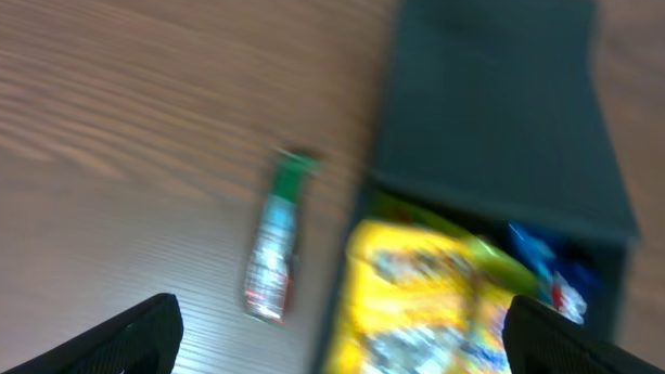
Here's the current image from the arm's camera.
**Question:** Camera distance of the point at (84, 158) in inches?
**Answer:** 11.5

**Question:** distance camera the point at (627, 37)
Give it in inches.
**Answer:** 13.3

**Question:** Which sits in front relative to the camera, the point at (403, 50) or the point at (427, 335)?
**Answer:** point at (427, 335)

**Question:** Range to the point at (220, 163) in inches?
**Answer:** 11.9

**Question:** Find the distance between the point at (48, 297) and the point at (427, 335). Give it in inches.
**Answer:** 11.7

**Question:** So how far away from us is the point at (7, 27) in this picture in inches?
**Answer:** 11.6

